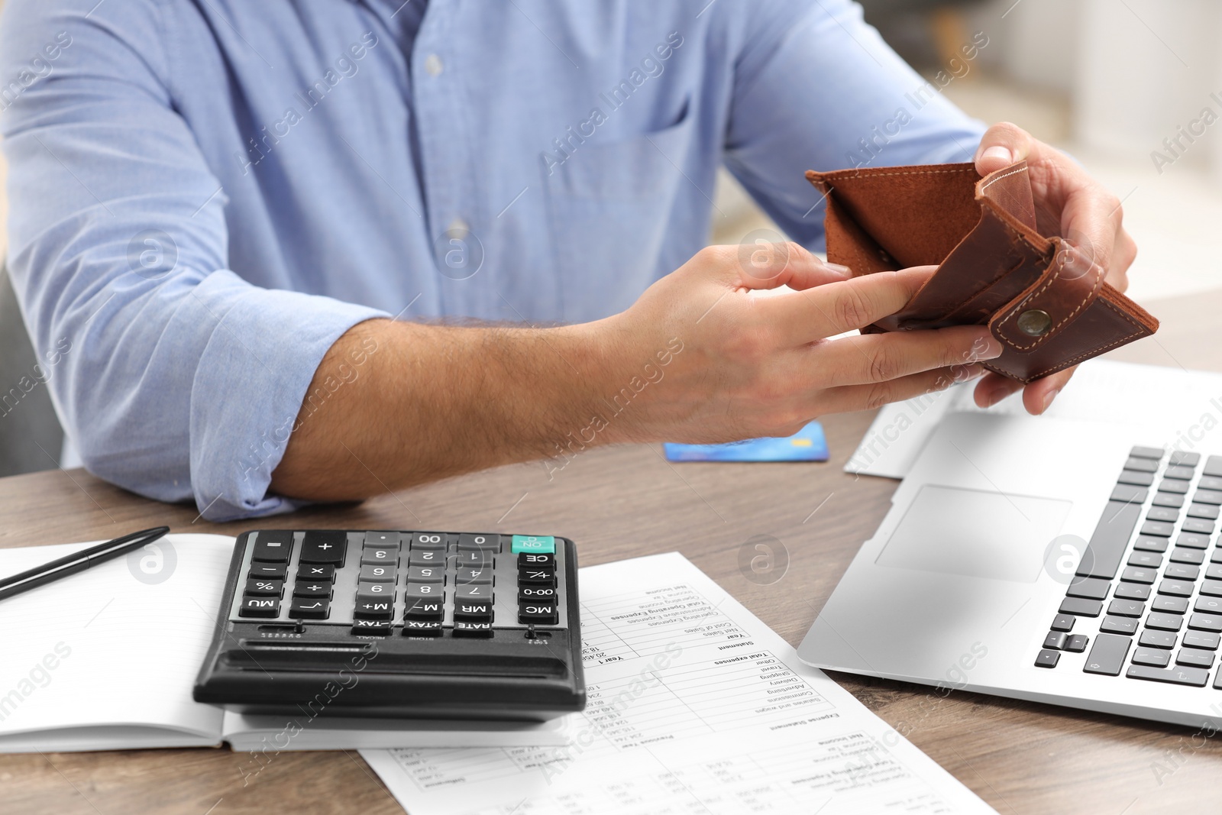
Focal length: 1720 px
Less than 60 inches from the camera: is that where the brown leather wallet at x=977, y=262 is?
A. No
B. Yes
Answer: B. Yes
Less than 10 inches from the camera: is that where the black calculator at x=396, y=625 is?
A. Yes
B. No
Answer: B. No
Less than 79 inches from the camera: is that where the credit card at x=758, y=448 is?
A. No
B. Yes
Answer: B. Yes
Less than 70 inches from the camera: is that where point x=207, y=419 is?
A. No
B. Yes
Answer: B. Yes
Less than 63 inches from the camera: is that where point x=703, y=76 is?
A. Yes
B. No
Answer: A. Yes
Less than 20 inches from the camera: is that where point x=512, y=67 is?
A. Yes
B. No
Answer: B. No
